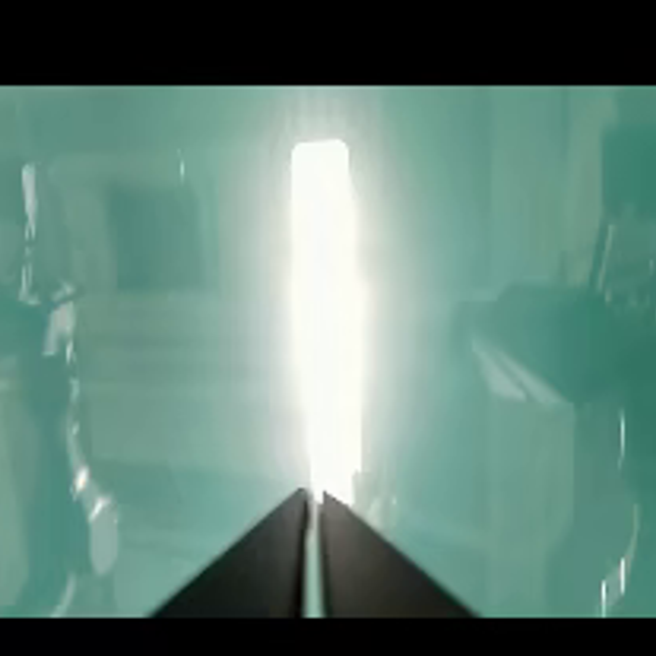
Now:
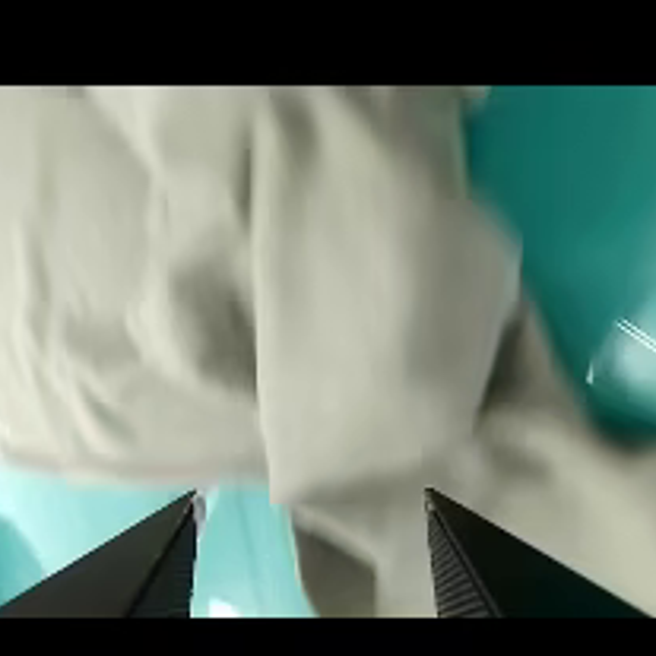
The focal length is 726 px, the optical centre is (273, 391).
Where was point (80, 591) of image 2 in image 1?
on the gripper
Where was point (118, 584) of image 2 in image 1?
on the gripper
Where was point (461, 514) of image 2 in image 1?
on the gripper
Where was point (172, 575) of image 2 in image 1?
on the gripper
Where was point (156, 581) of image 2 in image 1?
on the gripper
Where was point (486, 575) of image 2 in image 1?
on the gripper
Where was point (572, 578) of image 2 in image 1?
on the gripper
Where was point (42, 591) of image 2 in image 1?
on the gripper
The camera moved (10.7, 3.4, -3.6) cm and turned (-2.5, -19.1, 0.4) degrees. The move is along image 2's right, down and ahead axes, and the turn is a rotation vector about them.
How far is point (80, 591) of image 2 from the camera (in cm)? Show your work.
Match in image 1: it moves with the camera, so can't triangulate
Depth ≈ 11.4 cm
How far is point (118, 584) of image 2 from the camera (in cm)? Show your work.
Match in image 1: it moves with the camera, so can't triangulate
Depth ≈ 11.7 cm
